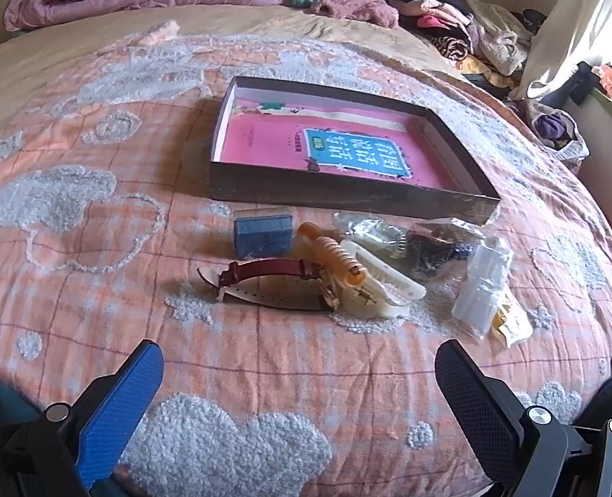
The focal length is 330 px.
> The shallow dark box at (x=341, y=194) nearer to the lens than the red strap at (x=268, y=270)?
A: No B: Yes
A
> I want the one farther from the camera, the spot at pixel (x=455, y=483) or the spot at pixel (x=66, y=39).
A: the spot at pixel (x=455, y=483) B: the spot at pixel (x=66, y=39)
B
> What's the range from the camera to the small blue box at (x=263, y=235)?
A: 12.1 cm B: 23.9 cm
B
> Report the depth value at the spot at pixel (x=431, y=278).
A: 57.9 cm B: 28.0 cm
B
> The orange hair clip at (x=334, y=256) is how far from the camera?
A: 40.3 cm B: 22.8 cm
B
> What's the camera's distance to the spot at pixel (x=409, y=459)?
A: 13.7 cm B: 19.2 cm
B
